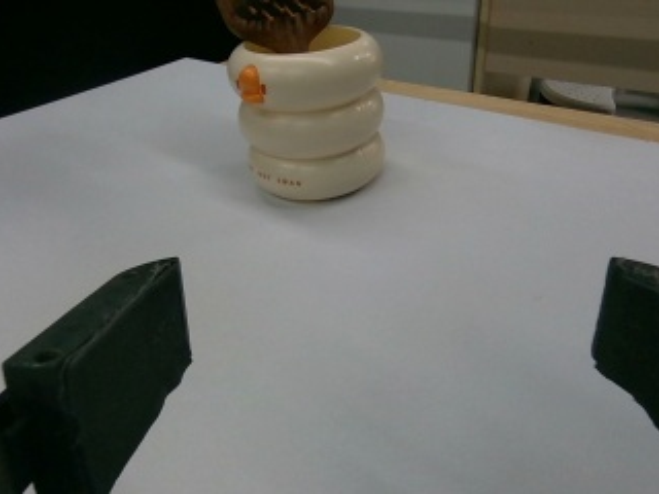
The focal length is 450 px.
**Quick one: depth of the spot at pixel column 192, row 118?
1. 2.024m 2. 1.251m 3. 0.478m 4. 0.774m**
3

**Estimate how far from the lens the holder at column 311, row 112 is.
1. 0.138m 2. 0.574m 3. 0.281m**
3

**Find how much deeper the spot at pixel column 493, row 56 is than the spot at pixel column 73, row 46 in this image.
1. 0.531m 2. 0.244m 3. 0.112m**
1

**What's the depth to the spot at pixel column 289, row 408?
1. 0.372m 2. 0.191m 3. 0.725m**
2

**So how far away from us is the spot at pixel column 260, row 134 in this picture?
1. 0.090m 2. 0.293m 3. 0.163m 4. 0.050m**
2

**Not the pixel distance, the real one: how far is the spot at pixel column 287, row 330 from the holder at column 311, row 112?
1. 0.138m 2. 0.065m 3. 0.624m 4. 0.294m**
1

